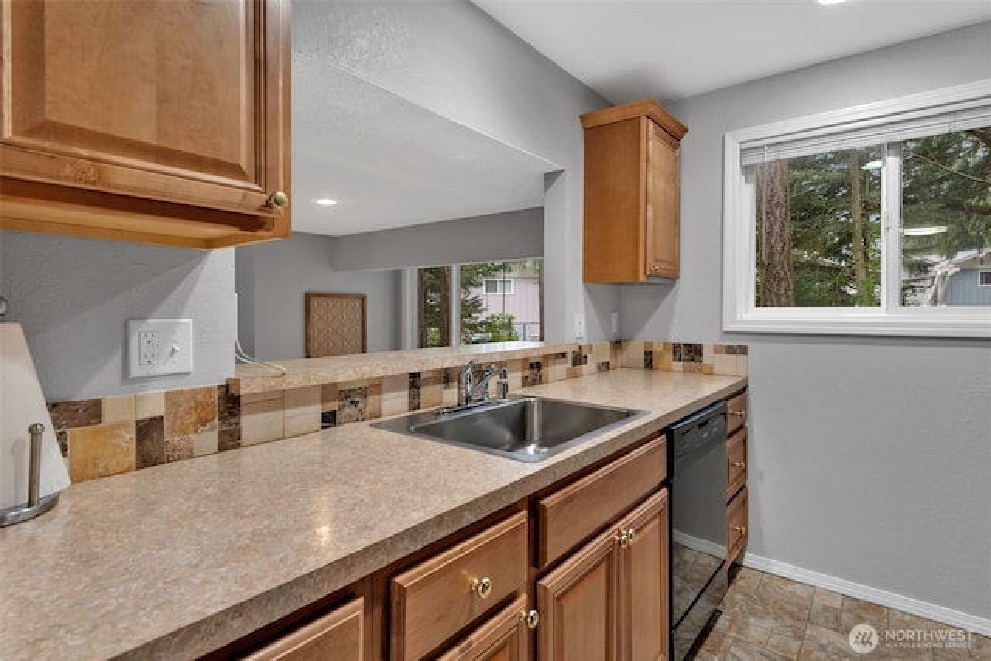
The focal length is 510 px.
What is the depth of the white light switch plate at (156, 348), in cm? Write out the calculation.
Edges: (126, 347), (193, 347)
Real size ≈ 14.2 cm
Apparent size = 193 - 126 = 67 px
Distance = focal length * real size / apparent size = 510 * 14.2 / 67 = 108.1 cm
